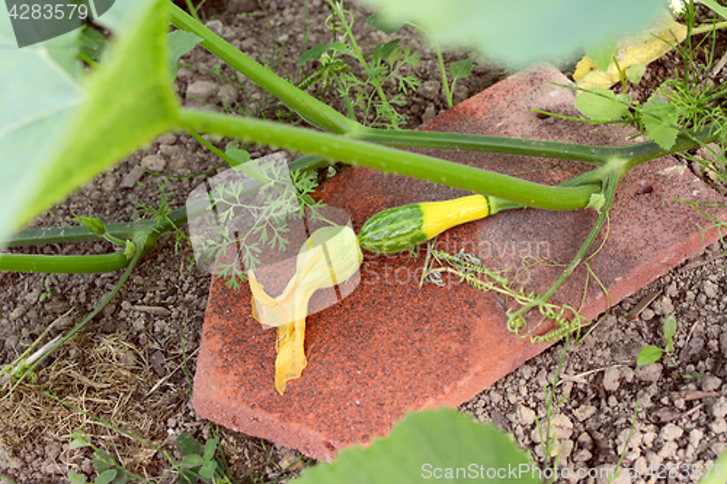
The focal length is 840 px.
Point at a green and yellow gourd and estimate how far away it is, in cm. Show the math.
Location: (420, 223)
Opposite edges: (359, 240), (508, 202)
Size in pixels = √((508 - 359)² + (240 - 202)²) = 154 px
Physical size ≈ 8.1 cm
Depth = focal length · physical size / size in pixels = 840 · 8.1 / 154 = 44.2 cm
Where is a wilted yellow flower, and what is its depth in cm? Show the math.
Location: (295, 297)
Opposite edges: (275, 387), (339, 226)
Size in pixels = √((339 - 275)² + (387 - 226)²) = 173 px
Physical size ≈ 9.1 cm
Depth = focal length · physical size / size in pixels = 840 · 9.1 / 173 = 44.2 cm
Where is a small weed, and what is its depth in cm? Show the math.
Location: (660, 352)
Opposite edges: (640, 365), (675, 319)
Size in pixels = √((675 - 640)² + (365 - 319)²) = 58 px
Physical size ≈ 3.0 cm
Depth = focal length · physical size / size in pixels = 840 · 3.0 / 58 = 43.4 cm
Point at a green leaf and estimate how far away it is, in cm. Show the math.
Location: (599, 105)
Opposite edges: (576, 99), (627, 111)
Size in pixels = √((627 - 576)² + (111 - 99)²) = 52 px
Physical size ≈ 2.8 cm
Depth = focal length · physical size / size in pixels = 840 · 2.8 / 52 = 45.2 cm
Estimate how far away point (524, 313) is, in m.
0.436
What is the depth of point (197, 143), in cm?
56.2
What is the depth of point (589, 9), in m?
0.209
